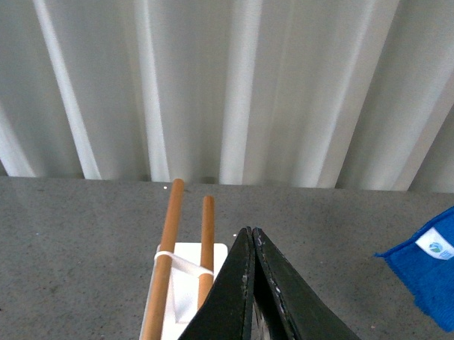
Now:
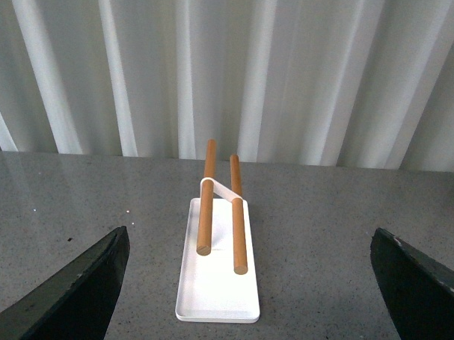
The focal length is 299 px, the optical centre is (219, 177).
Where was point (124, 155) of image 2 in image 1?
[86, 177]
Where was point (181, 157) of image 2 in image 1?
[153, 179]
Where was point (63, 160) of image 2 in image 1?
[10, 186]
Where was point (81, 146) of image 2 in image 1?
[31, 168]
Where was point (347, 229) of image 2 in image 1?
[350, 283]
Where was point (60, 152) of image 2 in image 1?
[8, 174]
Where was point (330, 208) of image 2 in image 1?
[329, 251]
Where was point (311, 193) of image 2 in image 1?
[306, 228]
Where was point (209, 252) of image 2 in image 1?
out of view
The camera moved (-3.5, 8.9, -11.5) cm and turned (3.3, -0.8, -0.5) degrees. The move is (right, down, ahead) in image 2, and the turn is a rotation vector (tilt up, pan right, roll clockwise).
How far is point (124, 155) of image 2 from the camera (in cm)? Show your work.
Match in image 1: (86, 177)
Lens distortion: small
Without the rotation = (86, 177) rotated by (-3.3, 0.8, 0.5) degrees = (91, 193)
Disparity in y = 193 - 155 = 38 px
Pixels from centre = 193 - 177 = 16 px
Depth = (focal length × move down - pixels from centre × move ahead) / disparity = (299 × 8.9 - 16 × (-11.5)) / 38 = (2661.1 - (-184)) / 38 = 2845.1 / 38 = 74.9 cm
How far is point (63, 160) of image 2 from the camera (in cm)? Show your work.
Match in image 1: (10, 186)
Lens distortion: small
Without the rotation = (10, 186) rotated by (-3.3, 0.8, 0.5) degrees = (15, 201)
Disparity in x = 15 - 63 = -48 px
Pixels from centre = 15 - 219 = -204 px
Depth = (focal length × move right - pixels from centre × move ahead) / disparity = (299 × (-3.5) - (-204) × (-11.5)) / (-48) = (-1046.5 - 2346) / (-48) = -3392.5 / (-48) = 70.7 cm
